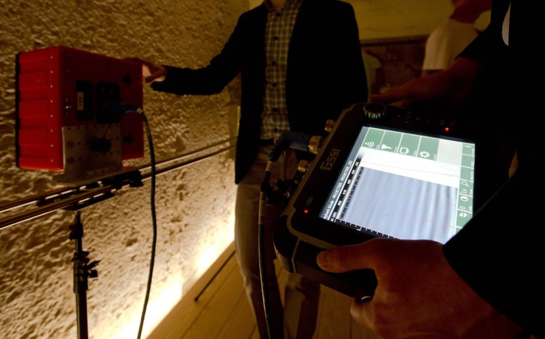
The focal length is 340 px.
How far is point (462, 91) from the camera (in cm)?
57.3
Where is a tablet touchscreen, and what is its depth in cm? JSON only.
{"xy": [404, 186], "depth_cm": 40.9}
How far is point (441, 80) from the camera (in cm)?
54.9
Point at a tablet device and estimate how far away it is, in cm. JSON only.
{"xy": [381, 184], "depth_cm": 41.6}
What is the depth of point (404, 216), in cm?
38.6
